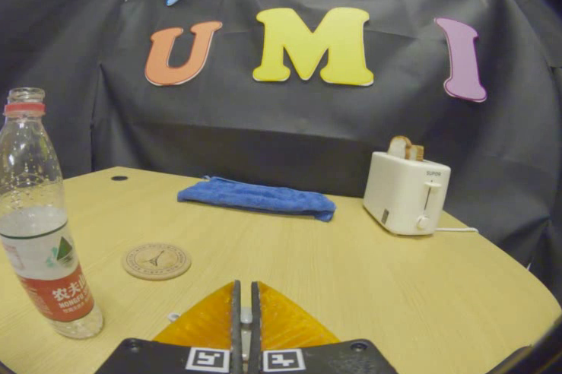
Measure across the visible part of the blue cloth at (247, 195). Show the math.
Physical size ≈ 35.1 cm
Endpoints: (187, 187), (336, 208)
Size in the image = √((336 - 187)² + (208 - 187)²) = 150 px
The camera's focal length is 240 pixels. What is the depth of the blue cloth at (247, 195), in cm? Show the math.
Distance = focal length · physical size / size in the image = 240 · 35.1 / 150 = 56.2 cm
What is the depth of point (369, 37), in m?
0.517
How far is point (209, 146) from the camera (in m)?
0.752
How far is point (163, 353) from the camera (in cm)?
6.1
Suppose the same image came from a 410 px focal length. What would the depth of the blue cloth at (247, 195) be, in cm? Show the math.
Distance = focal length · physical size / size in the image = 410 · 35.1 / 150 = 95.9 cm
